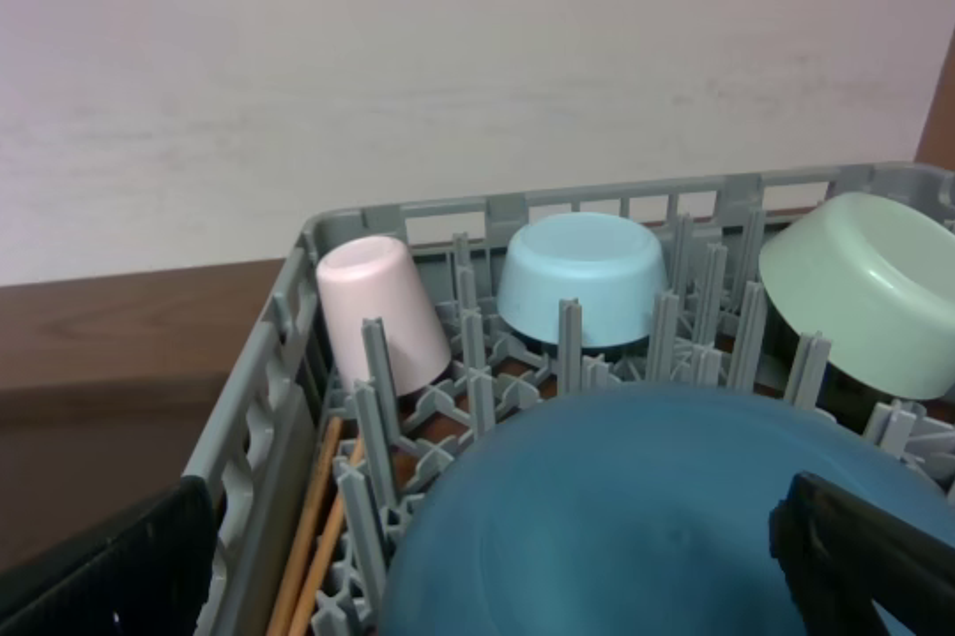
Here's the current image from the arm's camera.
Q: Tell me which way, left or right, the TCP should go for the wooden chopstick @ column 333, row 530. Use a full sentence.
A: In this image, the wooden chopstick @ column 333, row 530 sits on the gripper's left.
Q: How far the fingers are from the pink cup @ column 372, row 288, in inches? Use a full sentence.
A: The pink cup @ column 372, row 288 sits 9.8 inches from the gripper's fingertips.
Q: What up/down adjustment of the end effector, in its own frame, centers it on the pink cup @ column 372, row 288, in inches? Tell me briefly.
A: It's 2.1 inches down in the gripper's frame.
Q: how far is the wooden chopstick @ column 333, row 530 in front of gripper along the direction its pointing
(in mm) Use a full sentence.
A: The gripper's remaining advance to be level with the wooden chopstick @ column 333, row 530 is 133 millimetres.
